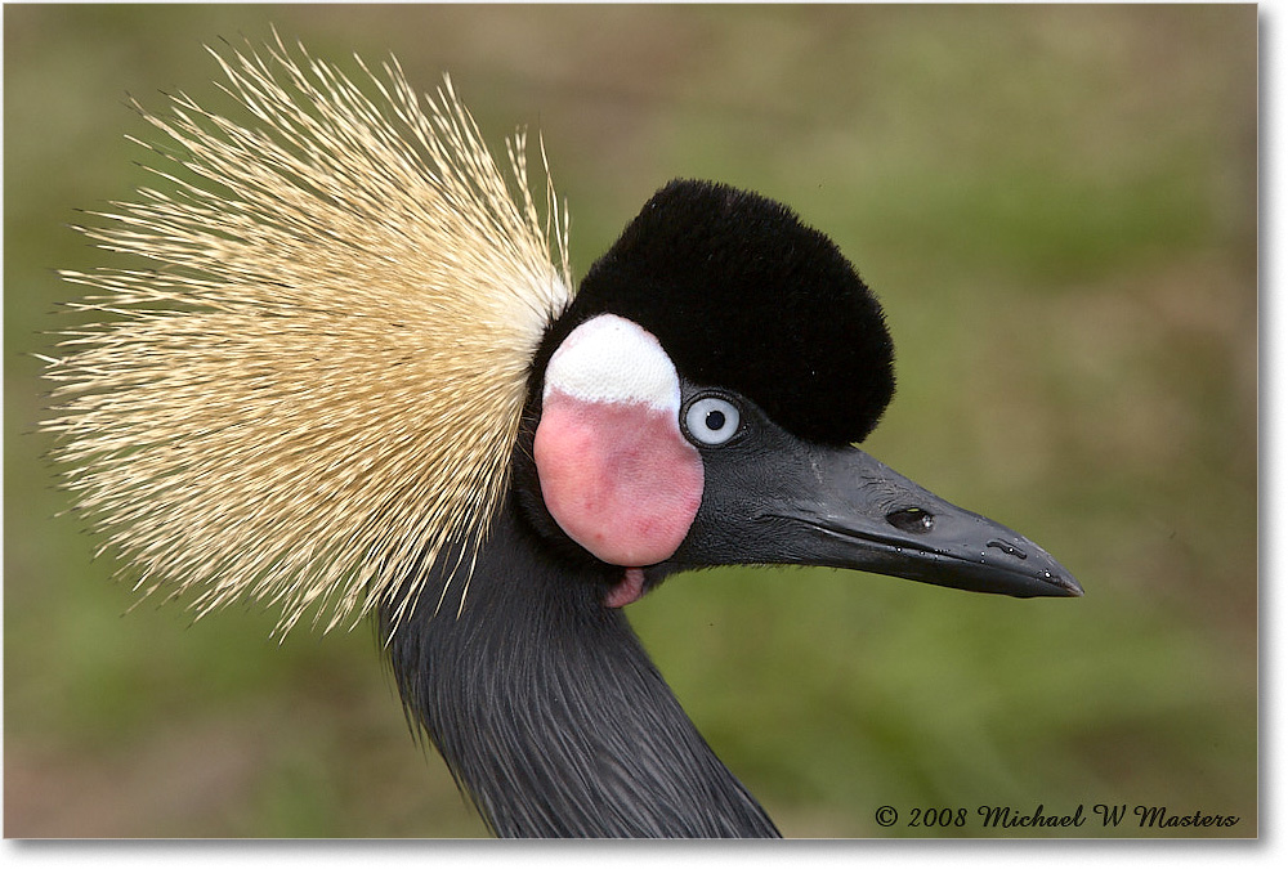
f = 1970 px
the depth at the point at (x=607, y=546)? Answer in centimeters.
It's about 44.7 cm away.

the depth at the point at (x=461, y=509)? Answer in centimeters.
It's about 44.5 cm away.

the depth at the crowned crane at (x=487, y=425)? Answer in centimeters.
It's about 44.1 cm away.

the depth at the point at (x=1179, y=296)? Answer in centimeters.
It's about 61.1 cm away.

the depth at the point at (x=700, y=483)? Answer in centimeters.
It's about 44.7 cm away.

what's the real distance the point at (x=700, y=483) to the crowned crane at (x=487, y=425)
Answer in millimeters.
My estimate is 50 mm.

